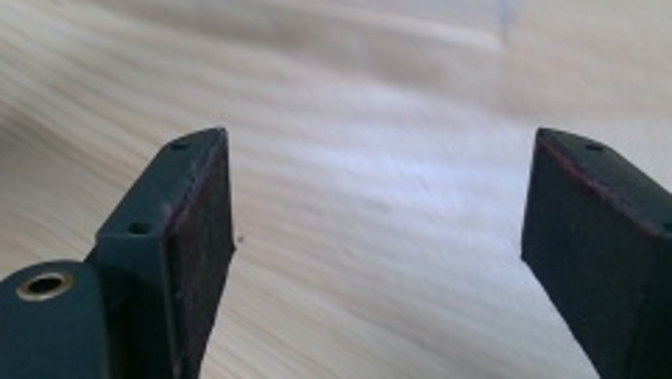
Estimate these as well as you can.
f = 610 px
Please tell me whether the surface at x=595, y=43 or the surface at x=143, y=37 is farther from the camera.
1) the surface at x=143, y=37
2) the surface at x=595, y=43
1
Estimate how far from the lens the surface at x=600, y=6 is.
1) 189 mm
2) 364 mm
1
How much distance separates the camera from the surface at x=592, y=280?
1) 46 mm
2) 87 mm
2
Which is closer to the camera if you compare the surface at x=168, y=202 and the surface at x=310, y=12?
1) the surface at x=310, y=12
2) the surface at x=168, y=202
2
